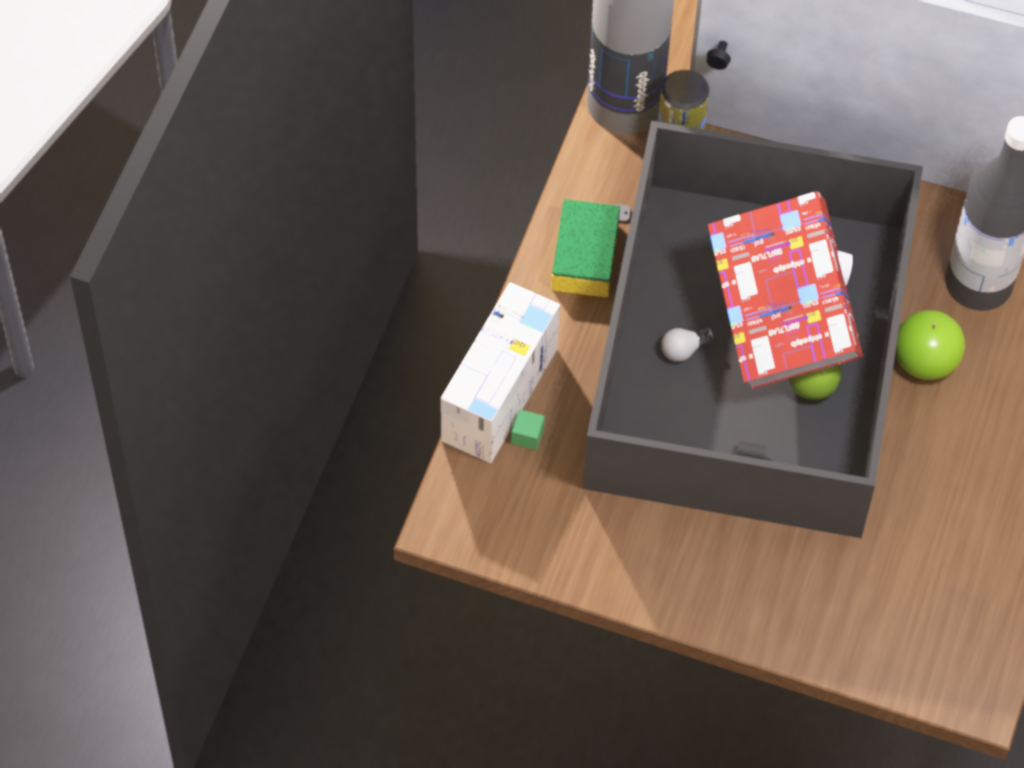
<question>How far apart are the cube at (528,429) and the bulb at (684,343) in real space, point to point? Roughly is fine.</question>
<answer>approximately 0.2 meters</answer>
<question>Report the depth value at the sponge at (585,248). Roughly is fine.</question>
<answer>approximately 3.4 meters</answer>
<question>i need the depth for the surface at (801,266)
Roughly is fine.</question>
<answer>approximately 3.2 meters</answer>
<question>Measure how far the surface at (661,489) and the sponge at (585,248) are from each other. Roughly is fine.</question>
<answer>approximately 0.3 meters</answer>
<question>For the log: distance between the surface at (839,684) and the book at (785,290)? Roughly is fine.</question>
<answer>approximately 0.4 meters</answer>
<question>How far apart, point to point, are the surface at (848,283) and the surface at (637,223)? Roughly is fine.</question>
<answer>approximately 0.3 meters</answer>
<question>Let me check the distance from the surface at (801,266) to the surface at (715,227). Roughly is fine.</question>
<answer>approximately 0.1 meters</answer>
